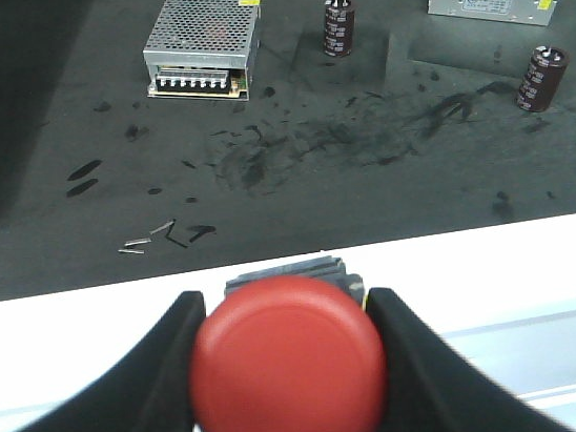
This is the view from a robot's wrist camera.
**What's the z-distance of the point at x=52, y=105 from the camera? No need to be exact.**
From the viewpoint of this photo, the point at x=52, y=105 is 19 inches away.

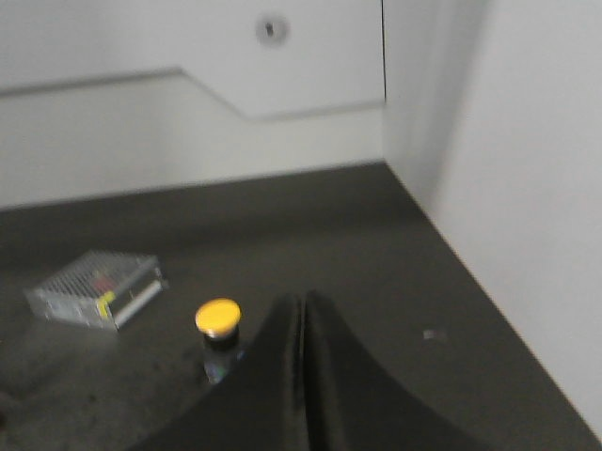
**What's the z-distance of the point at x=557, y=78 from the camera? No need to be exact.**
From the viewpoint of this photo, the point at x=557, y=78 is 14 inches away.

